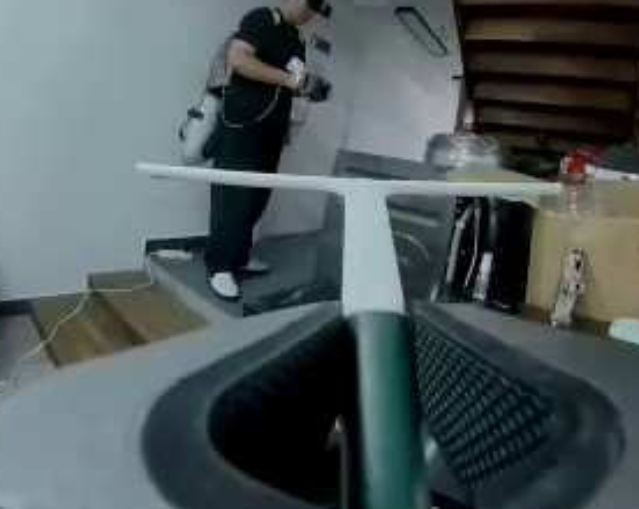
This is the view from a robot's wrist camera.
**How far away does pixel (218, 283) sit from the point where this was shot?
[A] 1.89 m [B] 2.91 m [C] 4.47 m [D] 1.23 m**
A

**Figure out whether pixel (82, 200) or pixel (545, 105) is nearer the camera.
[A] pixel (82, 200) [B] pixel (545, 105)**
A

**Pixel (165, 288) and pixel (285, 21): distance?
[A] 3.01 m [B] 1.64 m**
B

**Quick one: depth of pixel (165, 288)?
[A] 2.06 m [B] 1.45 m [C] 1.02 m**
A

**From the camera's point of view, is pixel (285, 21) more than 2.4 m away?
[A] Yes [B] No**
B

